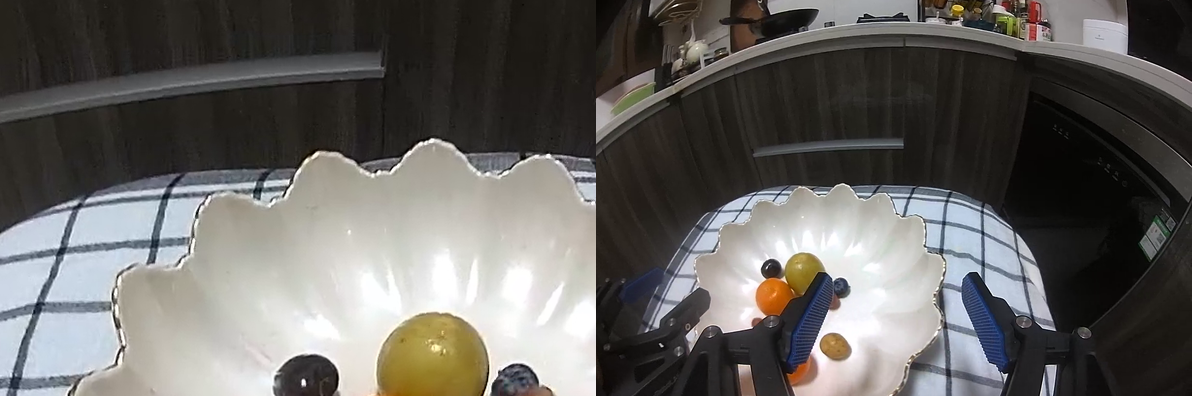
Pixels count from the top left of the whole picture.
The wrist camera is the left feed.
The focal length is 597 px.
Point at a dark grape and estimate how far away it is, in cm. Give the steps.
Location: (308, 385)
Edge pixels: (272, 385), (338, 385)
Size in pixels = 338 - 272 = 66 px
Real size ≈ 2.7 cm
Distance from the camera = focal length * real size / size in pixels = 597 * 2.7 / 66 = 24.4 cm
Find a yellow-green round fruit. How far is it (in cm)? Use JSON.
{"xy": [432, 366], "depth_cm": 21.9}
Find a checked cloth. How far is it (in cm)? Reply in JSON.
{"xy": [22, 317], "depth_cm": 32.0}
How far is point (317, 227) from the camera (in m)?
0.29
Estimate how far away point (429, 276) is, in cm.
29.7
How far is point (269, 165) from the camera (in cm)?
82.5
